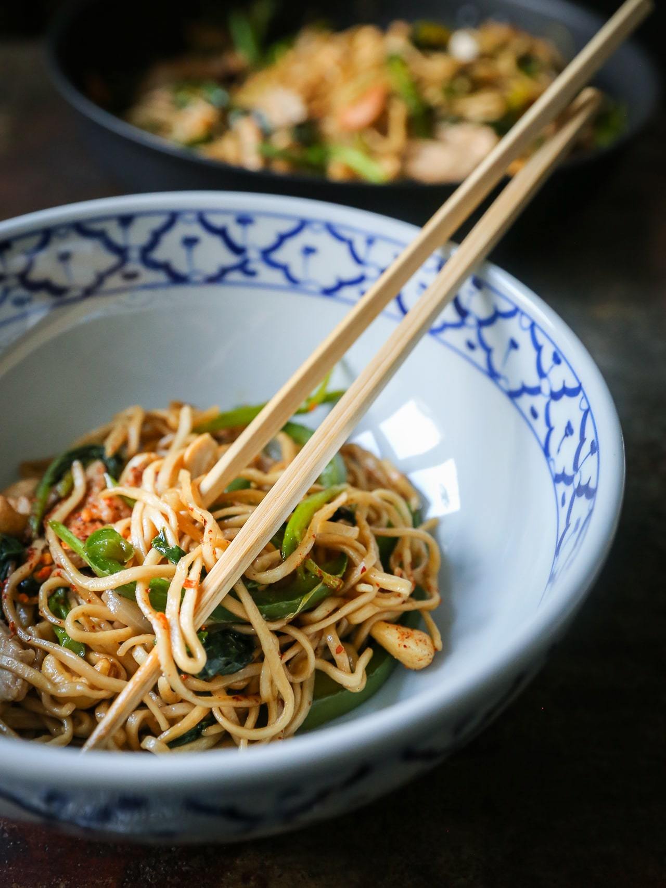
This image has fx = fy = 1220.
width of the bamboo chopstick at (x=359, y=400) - 0.007 m
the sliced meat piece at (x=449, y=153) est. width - 0.023 m
